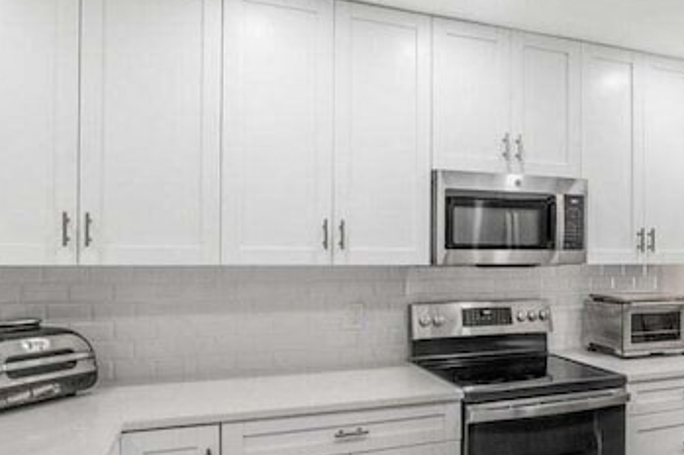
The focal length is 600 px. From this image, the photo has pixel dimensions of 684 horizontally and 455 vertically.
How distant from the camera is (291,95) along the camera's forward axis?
2508 millimetres

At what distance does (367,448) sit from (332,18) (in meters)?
1.72

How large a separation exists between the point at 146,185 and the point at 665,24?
236 centimetres

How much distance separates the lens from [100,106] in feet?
7.68

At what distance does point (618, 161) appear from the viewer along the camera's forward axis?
9.62 feet

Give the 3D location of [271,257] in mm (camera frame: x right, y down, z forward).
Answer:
(-266, 124, 2470)

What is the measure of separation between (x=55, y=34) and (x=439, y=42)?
58.2 inches

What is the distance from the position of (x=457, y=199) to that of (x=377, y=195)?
363 millimetres

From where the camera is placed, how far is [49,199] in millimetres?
2289

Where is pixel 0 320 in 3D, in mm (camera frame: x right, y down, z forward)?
(-1187, 336, 2339)

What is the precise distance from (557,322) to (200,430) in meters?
1.94

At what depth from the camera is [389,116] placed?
8.56 feet

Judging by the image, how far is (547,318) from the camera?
3.03 meters

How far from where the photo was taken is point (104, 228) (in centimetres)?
233

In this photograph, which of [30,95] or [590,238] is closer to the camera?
[30,95]

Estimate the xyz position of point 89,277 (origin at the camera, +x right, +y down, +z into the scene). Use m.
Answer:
(-0.99, 0.21, 2.60)

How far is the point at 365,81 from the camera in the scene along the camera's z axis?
2586 mm

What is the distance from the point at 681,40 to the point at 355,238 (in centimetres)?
191

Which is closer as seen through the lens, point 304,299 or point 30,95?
point 30,95

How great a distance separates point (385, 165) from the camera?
8.53 ft

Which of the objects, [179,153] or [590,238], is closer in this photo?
[179,153]
